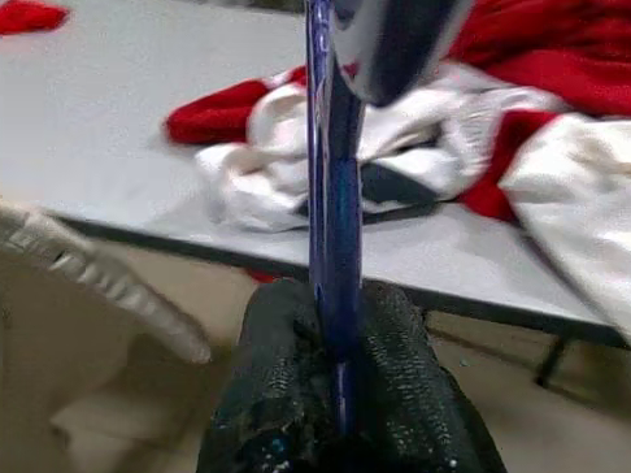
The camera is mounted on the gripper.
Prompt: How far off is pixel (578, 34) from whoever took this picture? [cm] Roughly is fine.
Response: About 46 cm.

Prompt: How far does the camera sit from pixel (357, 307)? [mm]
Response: About 75 mm.

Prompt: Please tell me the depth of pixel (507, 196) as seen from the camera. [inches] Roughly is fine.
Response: About 15 in.

